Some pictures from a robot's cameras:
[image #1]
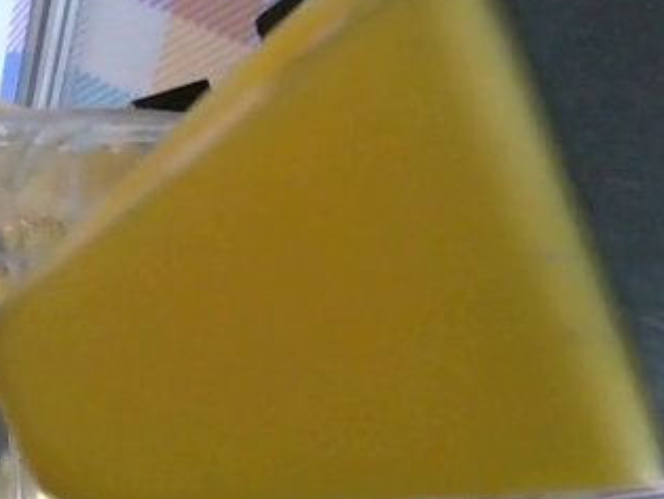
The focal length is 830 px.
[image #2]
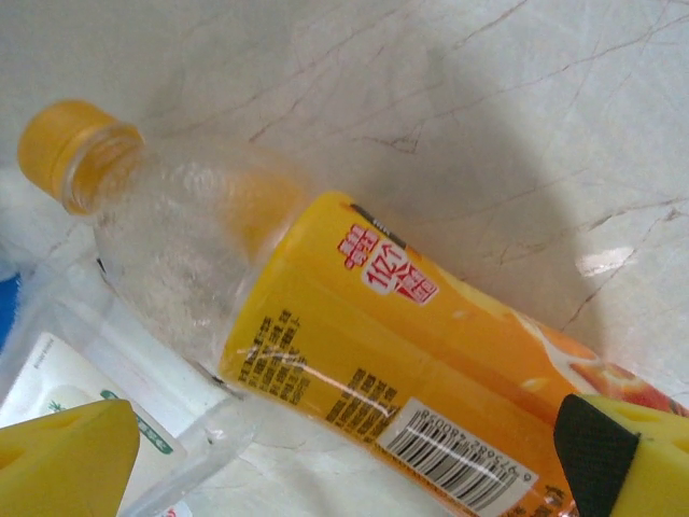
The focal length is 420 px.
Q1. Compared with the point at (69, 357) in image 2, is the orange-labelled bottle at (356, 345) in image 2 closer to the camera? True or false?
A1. True.

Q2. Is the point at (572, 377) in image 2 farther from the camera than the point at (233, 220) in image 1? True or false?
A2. True.

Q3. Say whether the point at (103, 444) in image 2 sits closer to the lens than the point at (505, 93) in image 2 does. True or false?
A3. True.

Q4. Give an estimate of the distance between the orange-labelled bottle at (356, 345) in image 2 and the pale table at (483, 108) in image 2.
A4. 7.8 cm.

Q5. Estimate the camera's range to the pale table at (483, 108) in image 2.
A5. 12.2 cm.

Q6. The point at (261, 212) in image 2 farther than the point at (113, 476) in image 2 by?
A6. 2.3 cm.

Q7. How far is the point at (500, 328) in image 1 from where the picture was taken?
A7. 4.8 cm.

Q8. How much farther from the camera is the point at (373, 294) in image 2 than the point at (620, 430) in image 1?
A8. 5.1 cm.

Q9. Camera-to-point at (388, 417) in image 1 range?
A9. 4.9 cm.

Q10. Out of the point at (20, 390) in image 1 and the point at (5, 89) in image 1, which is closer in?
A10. The point at (20, 390) in image 1.

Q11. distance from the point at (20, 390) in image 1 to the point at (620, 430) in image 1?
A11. 3.5 cm.

